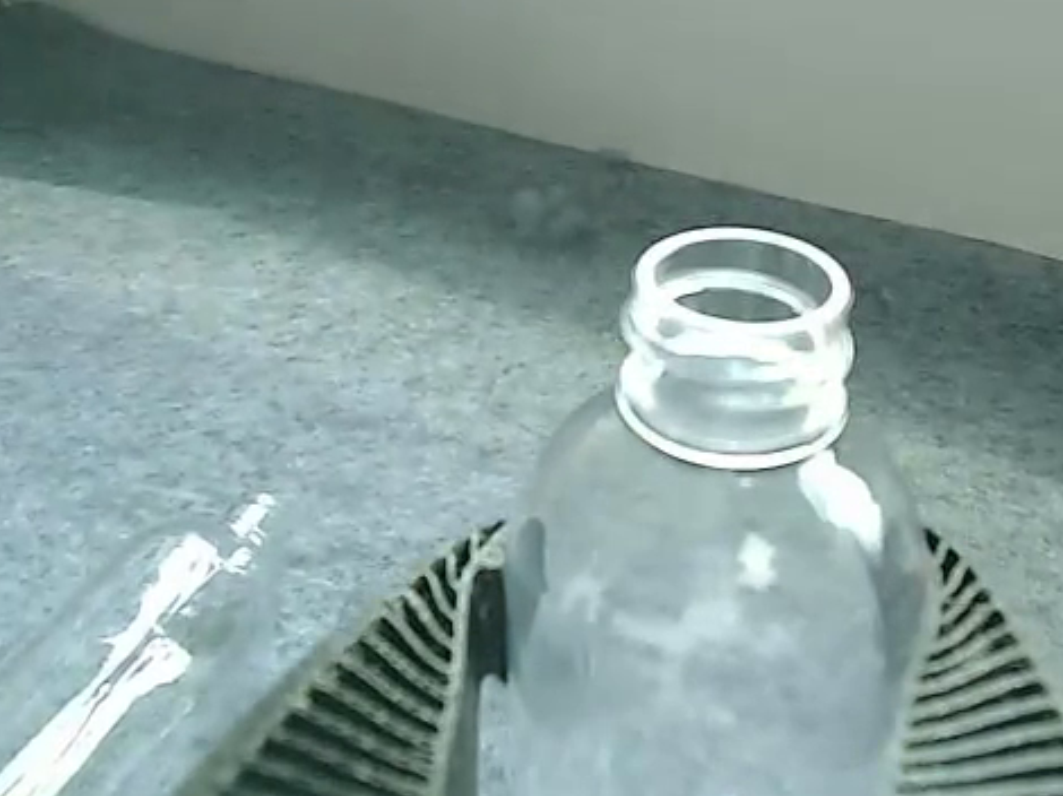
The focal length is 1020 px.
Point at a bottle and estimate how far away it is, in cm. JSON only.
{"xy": [720, 568], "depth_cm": 9.4}
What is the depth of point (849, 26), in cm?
44.4
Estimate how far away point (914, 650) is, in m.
0.10
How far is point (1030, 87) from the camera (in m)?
0.42
